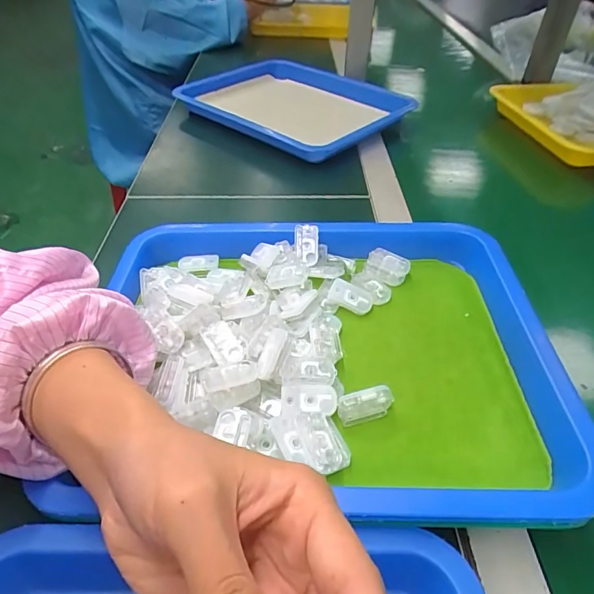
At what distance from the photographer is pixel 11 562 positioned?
0.22 metres

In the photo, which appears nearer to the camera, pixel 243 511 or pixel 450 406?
pixel 243 511

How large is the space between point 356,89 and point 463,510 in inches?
26.98

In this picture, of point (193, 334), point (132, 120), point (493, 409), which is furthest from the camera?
point (132, 120)

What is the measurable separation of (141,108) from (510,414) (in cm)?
114.2

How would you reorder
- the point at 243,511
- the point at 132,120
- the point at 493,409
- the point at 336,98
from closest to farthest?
the point at 243,511
the point at 493,409
the point at 336,98
the point at 132,120

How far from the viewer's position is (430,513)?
0.22 metres

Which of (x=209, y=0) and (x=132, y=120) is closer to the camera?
(x=209, y=0)

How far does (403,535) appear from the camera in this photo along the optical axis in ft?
0.75

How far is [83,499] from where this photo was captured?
23.4 centimetres

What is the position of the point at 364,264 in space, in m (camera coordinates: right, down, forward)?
(0.063, -0.030, 0.402)

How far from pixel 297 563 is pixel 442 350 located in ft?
0.75

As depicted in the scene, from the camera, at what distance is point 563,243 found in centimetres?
73.4

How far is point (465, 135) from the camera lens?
119.2 centimetres

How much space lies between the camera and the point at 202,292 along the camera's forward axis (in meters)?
0.35

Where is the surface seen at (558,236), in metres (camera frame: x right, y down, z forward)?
(0.441, -0.102, 0.729)

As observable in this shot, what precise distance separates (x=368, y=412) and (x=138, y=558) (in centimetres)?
16.9

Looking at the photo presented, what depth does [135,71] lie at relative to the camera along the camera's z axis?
1.07m

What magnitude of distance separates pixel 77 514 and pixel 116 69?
113.9 centimetres

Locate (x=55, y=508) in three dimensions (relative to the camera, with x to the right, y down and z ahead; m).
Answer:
(-0.128, 0.113, 0.231)

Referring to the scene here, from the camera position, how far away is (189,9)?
976 millimetres

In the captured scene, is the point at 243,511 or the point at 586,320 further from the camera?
the point at 586,320

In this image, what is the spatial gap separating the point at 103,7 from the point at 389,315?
3.545 feet
